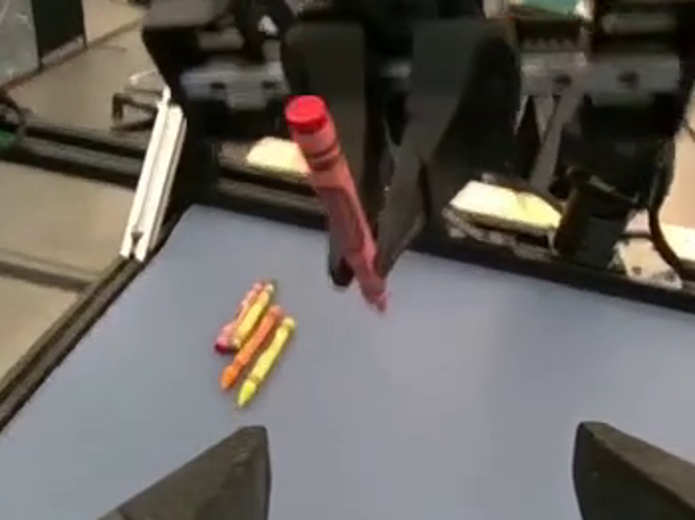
**Based on the image, should the gripper go left or right to retreat from the held crayon at x=336, y=199?**
Right

**is the loose crayons at x=257, y=338 farther from the camera than the held crayon at x=336, y=199 or closer? one word please**
Farther

**Is the loose crayons at x=257, y=338 positioned on the left of my jaws?**
Yes

